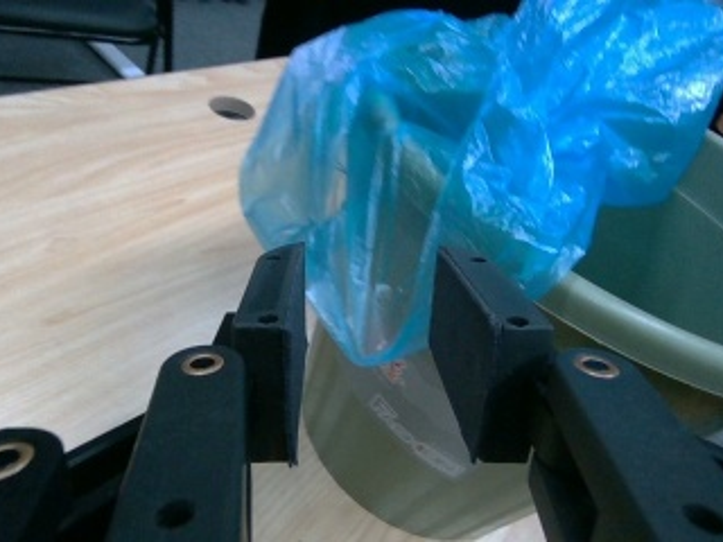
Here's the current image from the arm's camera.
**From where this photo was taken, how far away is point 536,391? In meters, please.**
Maybe 0.078 meters.

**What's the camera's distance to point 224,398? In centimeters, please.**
6.3 centimeters from the camera.

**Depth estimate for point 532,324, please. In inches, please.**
Somewhere near 3.1 inches.

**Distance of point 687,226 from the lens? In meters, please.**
About 0.262 meters from the camera.

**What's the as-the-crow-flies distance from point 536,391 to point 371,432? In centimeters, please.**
Somewhere around 16.2 centimeters.

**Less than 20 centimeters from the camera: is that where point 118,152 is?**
nope

